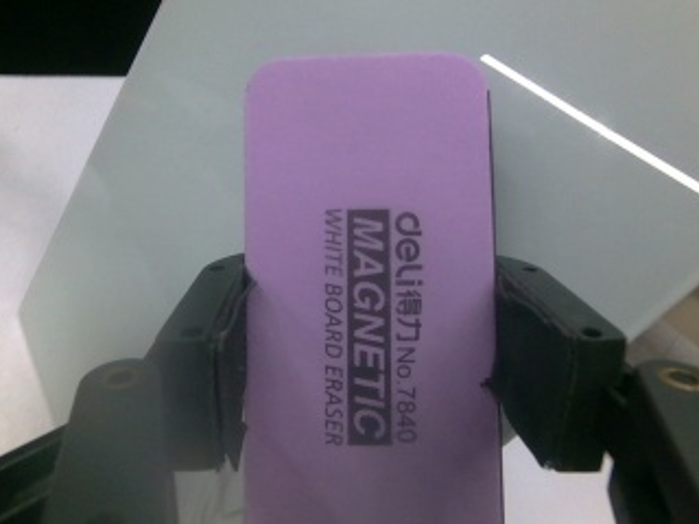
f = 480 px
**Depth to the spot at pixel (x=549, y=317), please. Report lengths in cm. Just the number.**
7.7

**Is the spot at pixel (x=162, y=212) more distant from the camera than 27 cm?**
no

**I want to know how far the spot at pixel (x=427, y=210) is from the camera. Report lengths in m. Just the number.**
0.091

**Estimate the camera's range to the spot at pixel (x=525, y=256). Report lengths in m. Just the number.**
0.122

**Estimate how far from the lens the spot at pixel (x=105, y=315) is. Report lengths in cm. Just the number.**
21.0

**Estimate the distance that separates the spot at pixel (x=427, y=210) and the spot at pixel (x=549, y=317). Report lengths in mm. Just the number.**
29

